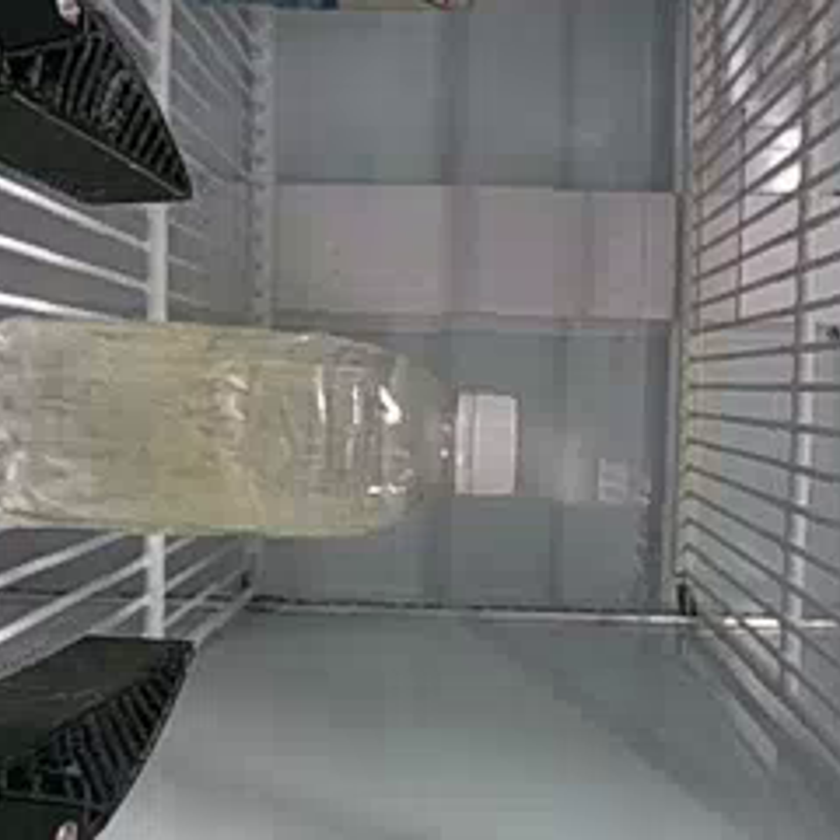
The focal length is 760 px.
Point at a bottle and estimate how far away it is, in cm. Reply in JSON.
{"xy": [131, 428], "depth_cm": 20.2}
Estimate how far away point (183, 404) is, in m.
0.200
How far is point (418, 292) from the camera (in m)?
0.494
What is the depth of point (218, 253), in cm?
48.9
